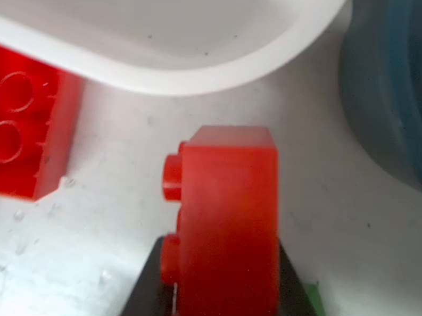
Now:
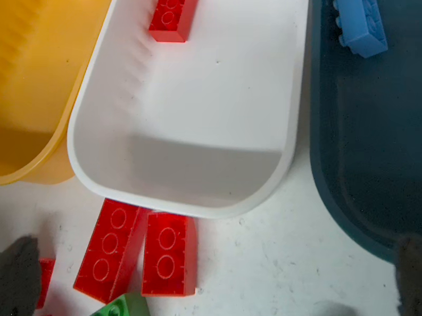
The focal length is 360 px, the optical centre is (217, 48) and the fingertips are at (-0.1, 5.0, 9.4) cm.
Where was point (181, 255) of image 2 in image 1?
[41, 125]
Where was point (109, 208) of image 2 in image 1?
out of view
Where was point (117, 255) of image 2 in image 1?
out of view
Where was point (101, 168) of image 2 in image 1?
out of view
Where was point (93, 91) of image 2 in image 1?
out of view
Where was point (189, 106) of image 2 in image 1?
out of view
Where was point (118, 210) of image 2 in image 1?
out of view
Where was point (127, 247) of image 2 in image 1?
out of view
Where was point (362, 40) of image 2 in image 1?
out of view
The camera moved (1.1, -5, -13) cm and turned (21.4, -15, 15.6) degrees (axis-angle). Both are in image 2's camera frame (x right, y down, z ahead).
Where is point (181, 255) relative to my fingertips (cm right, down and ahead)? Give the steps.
Match in image 1: (41, 125)
Lens distortion: small, but non-square pixels can throw off triangulation
Depth ≈ 24.4 cm
Right of the camera ≈ -2.5 cm
Down from the camera ≈ 13.2 cm
Offset = (right, down, depth) - fingertips = (-2.5, 13.2, 24.4) - (-0.1, 5.0, 9.4) = (-2.4, 8.2, 15.0) cm
Between the fingers? no
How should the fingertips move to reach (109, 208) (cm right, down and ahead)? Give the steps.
Match in image 1: out of view, so can't triangulate
Depth ≈ 27.1 cm
Right of the camera ≈ -8.2 cm
Down from the camera ≈ 11.3 cm
Offset = (right, down, depth) - fingertips = (-8.2, 11.3, 27.1) - (-0.1, 5.0, 9.4) = (-8.1, 6.3, 17.7) cm
Between the fingers? no
